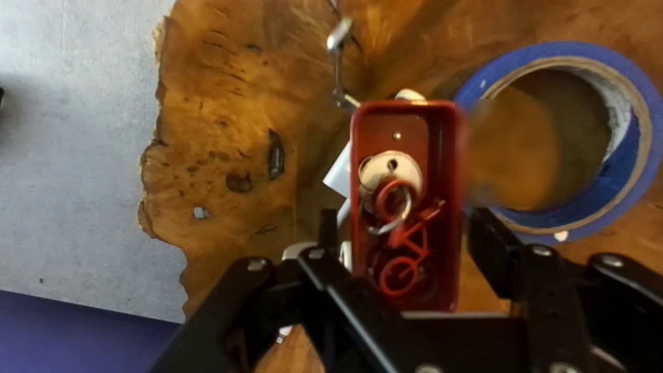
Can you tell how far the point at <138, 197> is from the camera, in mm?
238 millimetres.
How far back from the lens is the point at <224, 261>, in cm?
It's roughly 20.3 centimetres from the lens.
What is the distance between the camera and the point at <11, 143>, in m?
I'd estimate 0.232 metres.
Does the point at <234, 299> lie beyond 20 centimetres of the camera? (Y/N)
N.
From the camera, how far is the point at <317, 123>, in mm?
I'd say 199 millimetres.
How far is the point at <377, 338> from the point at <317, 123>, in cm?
It's about 13.8 centimetres.
